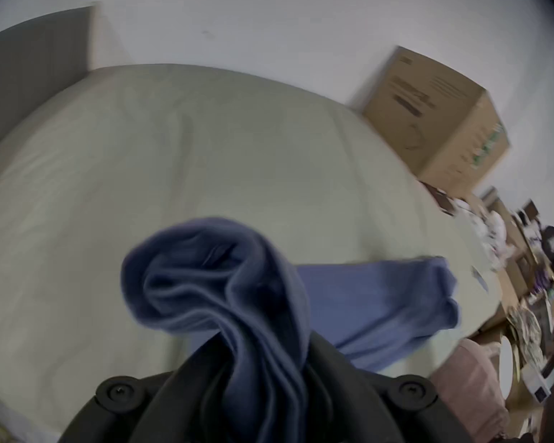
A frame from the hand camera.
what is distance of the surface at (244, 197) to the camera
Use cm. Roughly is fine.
31 cm

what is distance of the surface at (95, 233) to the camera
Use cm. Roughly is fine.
18 cm

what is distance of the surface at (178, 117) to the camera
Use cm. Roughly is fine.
37 cm

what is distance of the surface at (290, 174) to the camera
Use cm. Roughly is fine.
39 cm

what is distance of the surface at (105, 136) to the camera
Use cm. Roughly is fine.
26 cm

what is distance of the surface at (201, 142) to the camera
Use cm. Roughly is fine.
34 cm

